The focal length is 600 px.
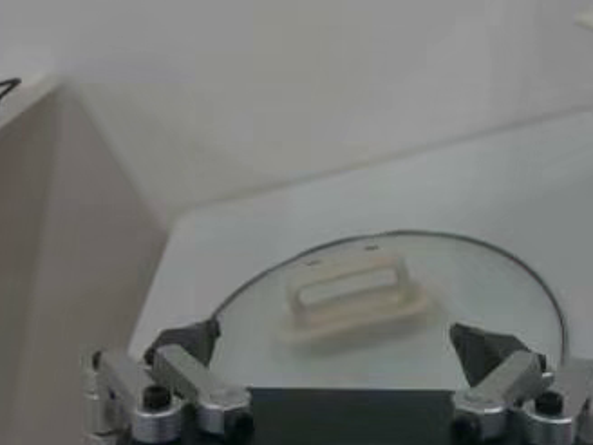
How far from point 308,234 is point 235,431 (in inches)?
18.03

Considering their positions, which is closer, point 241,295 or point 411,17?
point 241,295

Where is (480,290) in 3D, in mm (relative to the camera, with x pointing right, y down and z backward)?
(142, 52, -459)

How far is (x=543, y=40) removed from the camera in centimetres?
64.6

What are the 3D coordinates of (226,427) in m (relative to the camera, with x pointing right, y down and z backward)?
(-0.017, 0.051, -0.152)

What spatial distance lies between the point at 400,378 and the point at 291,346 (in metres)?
0.09

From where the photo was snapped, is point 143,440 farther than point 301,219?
No

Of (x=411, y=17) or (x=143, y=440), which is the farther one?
(x=411, y=17)

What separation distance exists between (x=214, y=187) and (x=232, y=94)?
0.395 feet

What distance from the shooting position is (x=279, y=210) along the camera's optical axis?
0.67 m

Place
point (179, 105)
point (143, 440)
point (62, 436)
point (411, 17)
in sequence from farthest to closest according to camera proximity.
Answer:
point (62, 436)
point (179, 105)
point (411, 17)
point (143, 440)

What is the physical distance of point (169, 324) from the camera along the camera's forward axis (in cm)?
54.1

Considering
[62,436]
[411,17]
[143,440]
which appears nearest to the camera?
[143,440]

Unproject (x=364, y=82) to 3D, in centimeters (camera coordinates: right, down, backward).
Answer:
(7.8, -16.1, -67.3)

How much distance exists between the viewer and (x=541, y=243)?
490 millimetres

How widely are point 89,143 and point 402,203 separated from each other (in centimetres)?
38.1

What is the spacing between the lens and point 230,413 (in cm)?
15.3

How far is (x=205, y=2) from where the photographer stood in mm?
636

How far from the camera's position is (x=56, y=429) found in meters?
0.93

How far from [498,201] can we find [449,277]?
12.1 cm

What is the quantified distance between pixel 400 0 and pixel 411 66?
73 mm

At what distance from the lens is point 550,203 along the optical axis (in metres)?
0.54

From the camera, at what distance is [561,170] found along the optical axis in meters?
0.57
